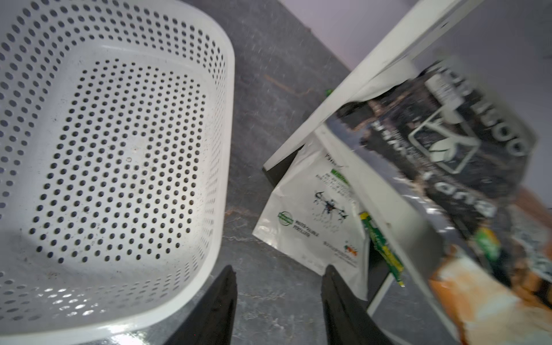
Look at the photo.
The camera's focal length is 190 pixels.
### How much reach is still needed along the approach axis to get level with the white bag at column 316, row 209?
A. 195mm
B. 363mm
A

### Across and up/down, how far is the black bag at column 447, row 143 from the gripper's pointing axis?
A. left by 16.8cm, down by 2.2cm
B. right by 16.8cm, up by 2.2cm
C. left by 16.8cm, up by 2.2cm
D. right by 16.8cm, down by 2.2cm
B

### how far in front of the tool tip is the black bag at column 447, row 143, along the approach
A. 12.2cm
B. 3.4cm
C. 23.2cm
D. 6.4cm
A

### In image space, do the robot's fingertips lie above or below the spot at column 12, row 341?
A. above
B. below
A

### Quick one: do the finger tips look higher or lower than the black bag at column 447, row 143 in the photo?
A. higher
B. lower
B

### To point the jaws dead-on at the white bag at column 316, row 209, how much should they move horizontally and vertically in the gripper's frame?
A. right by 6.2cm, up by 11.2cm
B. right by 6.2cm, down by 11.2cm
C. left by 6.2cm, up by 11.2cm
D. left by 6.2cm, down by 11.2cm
B

